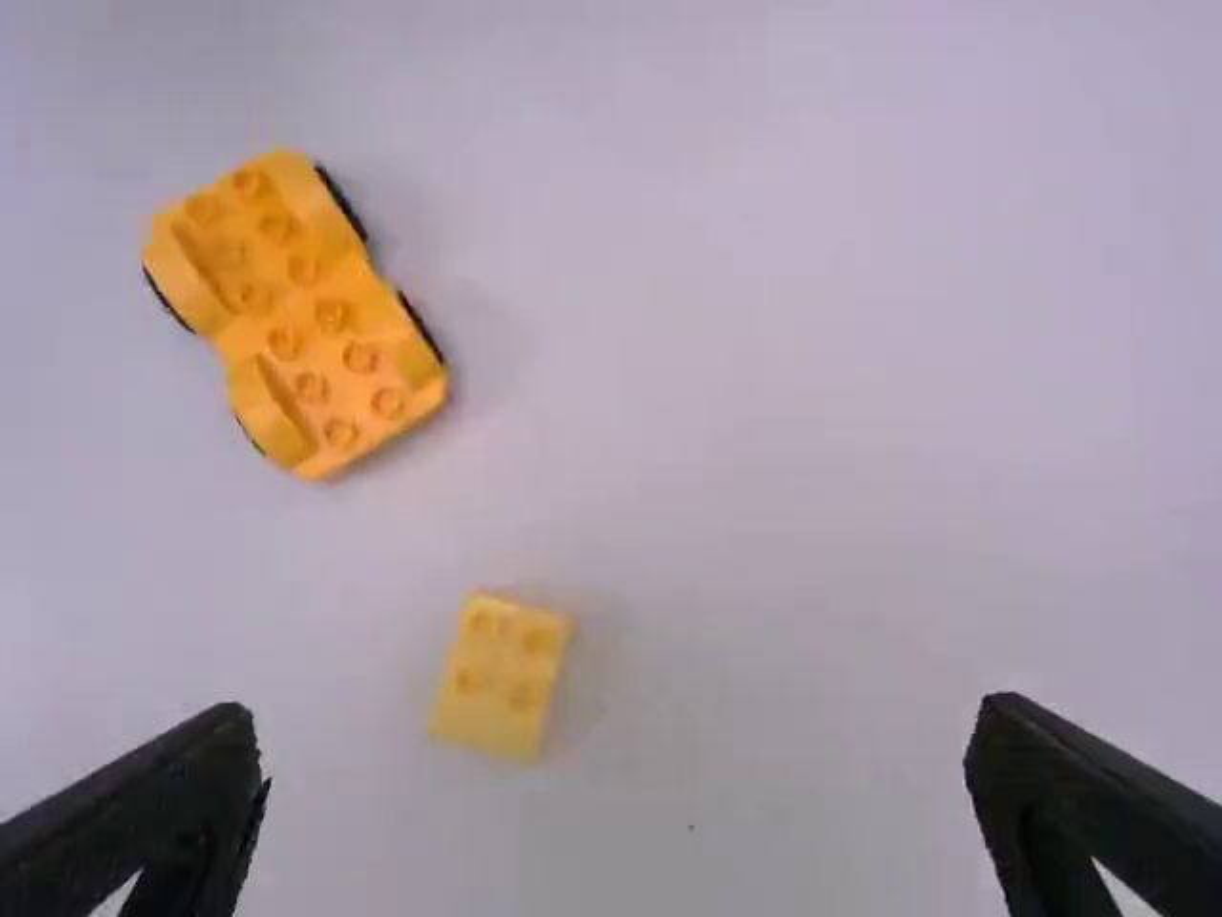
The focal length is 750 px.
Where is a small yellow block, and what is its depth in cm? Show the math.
Pixel: (506, 658)
Endpoints: (481, 749), (522, 605)
Apparent size = √((522 − 481)² + (749 − 605)²) = 150 px
Actual size ≈ 4.3 cm
Distance = focal length × actual size ÷ apparent size = 750 × 4.3 ÷ 150 = 21.5 cm
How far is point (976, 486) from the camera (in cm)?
24.9
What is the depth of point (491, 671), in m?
0.21
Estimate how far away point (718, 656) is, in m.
0.24
